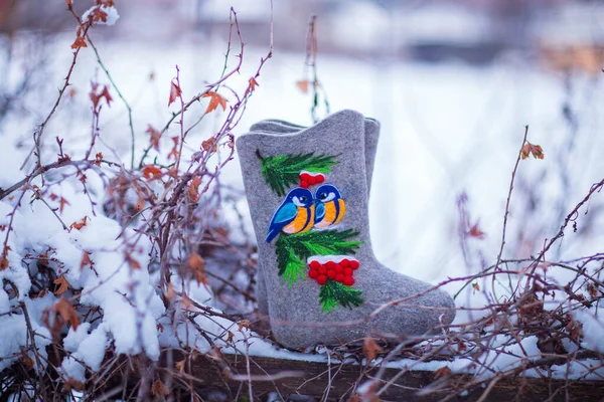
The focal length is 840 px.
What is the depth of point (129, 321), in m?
1.008
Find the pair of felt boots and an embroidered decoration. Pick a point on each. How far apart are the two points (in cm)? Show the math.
Pair of felt boots: at (325, 237), depth ≈ 109.9 cm
Embroidered decoration: at (312, 227), depth ≈ 109.7 cm
Difference across the image ≈ 2.2 cm
Depth difference = 109.9 - 109.7 = 0.2 cm
Total distance = √(difference across the image² + depth difference²) = √(2.2² + 0.2²) = 2.2 cm
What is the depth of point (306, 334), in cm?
110.0
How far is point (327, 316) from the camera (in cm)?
110.2
